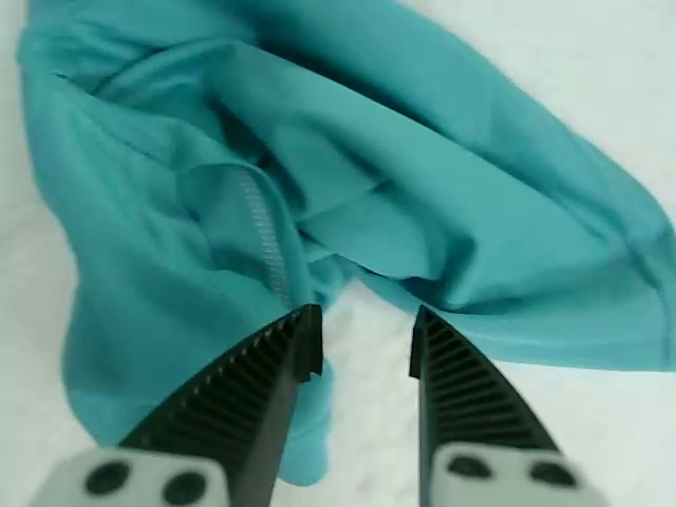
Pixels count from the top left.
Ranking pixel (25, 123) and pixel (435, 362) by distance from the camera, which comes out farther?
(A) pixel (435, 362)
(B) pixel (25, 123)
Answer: (B)
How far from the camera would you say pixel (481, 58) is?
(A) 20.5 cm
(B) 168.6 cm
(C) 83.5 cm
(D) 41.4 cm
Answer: (A)
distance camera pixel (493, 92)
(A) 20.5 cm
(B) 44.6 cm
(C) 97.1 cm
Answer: (A)
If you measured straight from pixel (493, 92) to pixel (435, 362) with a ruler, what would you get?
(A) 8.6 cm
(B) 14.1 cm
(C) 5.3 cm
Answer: (B)
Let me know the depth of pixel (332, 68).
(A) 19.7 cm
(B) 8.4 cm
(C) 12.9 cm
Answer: (A)
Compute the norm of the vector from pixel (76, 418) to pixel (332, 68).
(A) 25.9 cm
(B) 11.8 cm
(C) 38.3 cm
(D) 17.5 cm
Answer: (D)
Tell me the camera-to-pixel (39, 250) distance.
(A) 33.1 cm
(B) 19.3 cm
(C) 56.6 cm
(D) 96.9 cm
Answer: (B)
